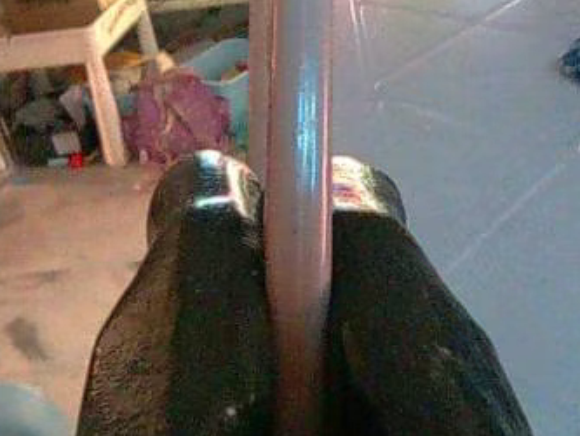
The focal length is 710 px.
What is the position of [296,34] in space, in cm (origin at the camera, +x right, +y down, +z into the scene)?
(0.1, -1.8, 6.8)

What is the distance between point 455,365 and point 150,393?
25mm

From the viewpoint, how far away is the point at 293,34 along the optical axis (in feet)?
0.223

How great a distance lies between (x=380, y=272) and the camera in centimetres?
6.7

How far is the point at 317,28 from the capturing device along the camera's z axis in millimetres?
68

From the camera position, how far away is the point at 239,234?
72 millimetres

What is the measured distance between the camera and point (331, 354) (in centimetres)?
6.5

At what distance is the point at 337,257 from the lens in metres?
0.070

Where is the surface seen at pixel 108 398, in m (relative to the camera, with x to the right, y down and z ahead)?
(-0.015, 0.015, 0.059)

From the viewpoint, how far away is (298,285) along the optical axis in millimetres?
67

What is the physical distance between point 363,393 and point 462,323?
1.2 centimetres

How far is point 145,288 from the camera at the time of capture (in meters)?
0.066

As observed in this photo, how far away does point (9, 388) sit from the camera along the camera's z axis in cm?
34.2

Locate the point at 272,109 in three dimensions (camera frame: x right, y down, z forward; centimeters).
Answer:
(-0.2, -1.1, 6.9)
